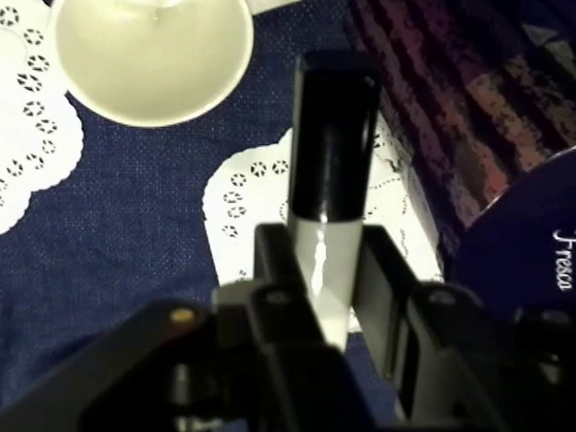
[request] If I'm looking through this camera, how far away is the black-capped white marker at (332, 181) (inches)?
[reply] 6.3 inches
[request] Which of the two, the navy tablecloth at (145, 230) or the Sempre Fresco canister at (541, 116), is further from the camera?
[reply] The navy tablecloth
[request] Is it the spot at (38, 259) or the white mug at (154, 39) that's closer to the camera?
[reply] The white mug at (154, 39)
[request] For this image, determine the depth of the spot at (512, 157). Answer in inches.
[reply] 10.4 inches
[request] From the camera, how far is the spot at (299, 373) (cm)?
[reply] 9.9 centimetres
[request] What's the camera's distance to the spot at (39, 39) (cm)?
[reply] 38.0 centimetres
